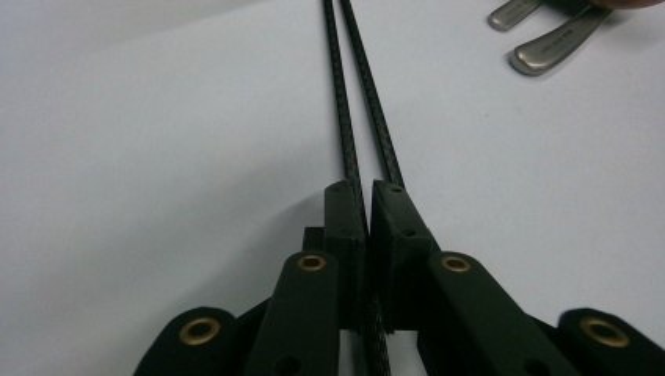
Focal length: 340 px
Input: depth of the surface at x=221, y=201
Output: 115 mm
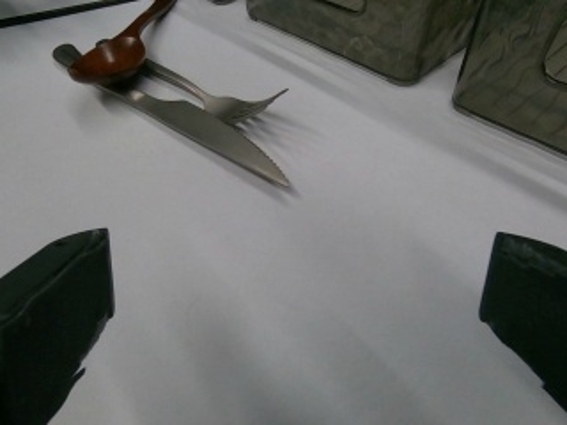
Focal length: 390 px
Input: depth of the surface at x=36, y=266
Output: 63 mm
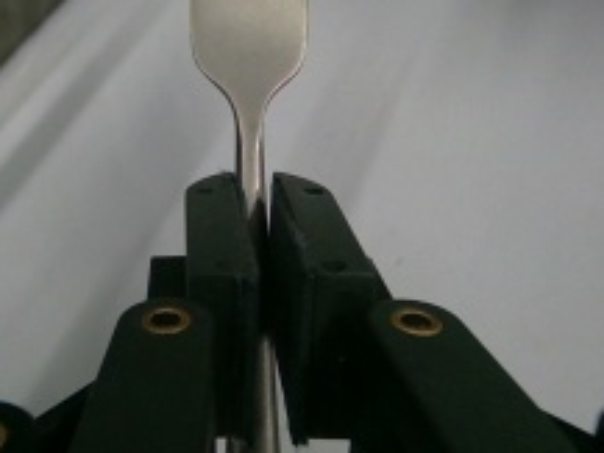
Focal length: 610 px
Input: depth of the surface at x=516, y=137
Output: 196 mm
